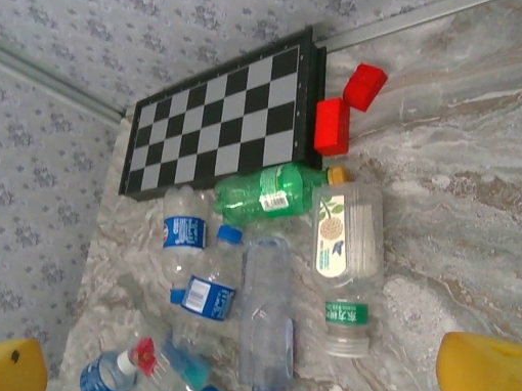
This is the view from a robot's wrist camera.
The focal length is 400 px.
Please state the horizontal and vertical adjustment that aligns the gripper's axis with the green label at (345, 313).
right 10.0 centimeters / down 17.7 centimeters
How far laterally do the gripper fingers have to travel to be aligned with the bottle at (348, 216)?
right 10.4 centimeters
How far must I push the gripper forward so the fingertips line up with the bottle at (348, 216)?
approximately 26.2 centimeters
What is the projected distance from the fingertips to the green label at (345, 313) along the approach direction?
approximately 22.0 centimeters
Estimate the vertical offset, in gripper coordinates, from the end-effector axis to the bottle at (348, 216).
down 9.7 centimeters
